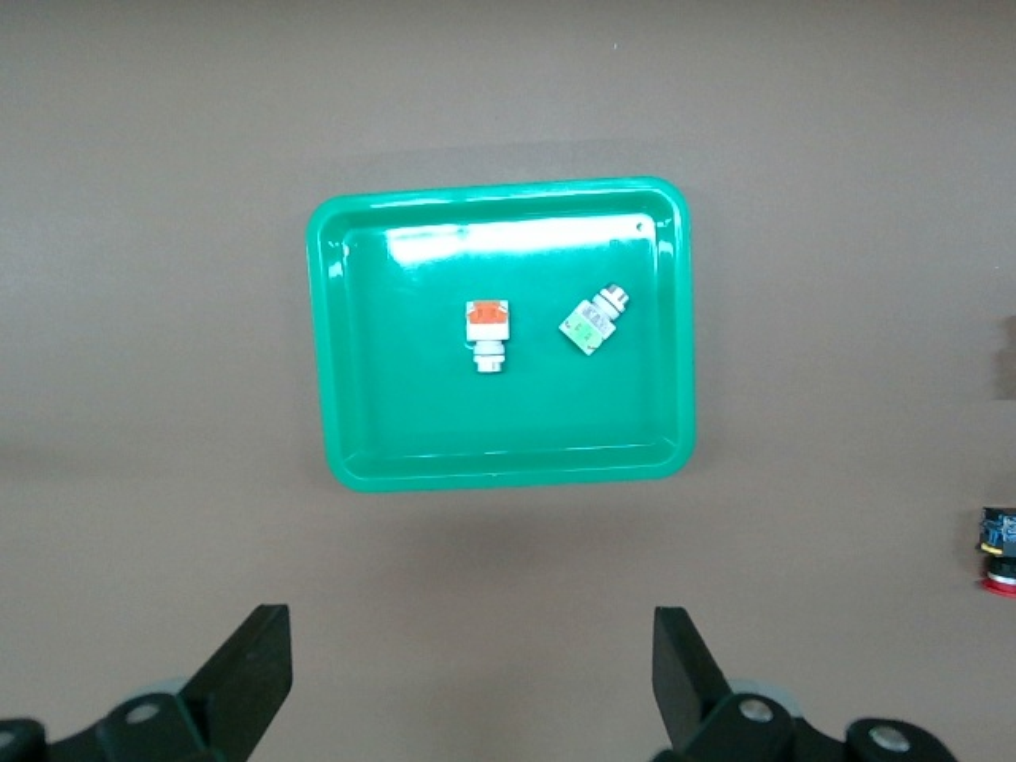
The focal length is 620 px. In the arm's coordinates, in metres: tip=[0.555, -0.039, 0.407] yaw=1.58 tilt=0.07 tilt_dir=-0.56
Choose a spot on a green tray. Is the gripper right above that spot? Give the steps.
Green tray: at (397, 261)
Spot straight below the gripper: (518, 390)
Gap right in the picture ≈ -0.109 m
Gap up in the picture ≈ 0.121 m
Picture right, in the arm's axes = (cos(yaw), sin(yaw)) = (cos(1.58), sin(1.58)) = (-0.009, 1.000)
Picture up, in the arm's axes = (-sin(yaw), cos(yaw)) = (-1.000, -0.009)
Move = gap right * picture right + gap up * picture up = -0.109 * (-0.009, 1.000) + 0.121 * (-1.000, -0.009) = (-0.120, -0.110) m
Target = tip + move = (0.555, -0.039) + (-0.120, -0.110) = (0.435, -0.149) m
Distance to move = sqrt((-0.120)^2 + (-0.110)^2) = 0.163 m
Lined up (within 0.02 m)? 0.163 >= 0.02, so no
